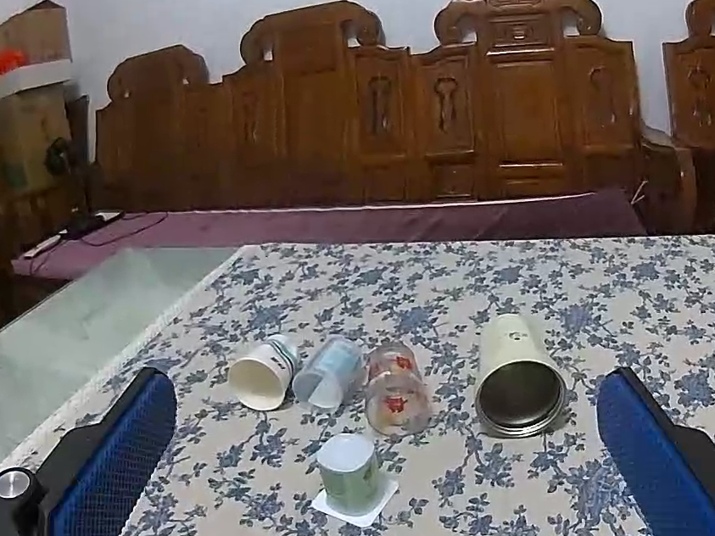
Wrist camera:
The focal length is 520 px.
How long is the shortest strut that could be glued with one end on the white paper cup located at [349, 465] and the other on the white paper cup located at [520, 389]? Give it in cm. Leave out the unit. 11.8
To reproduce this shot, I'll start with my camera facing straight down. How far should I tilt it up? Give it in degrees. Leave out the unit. 66
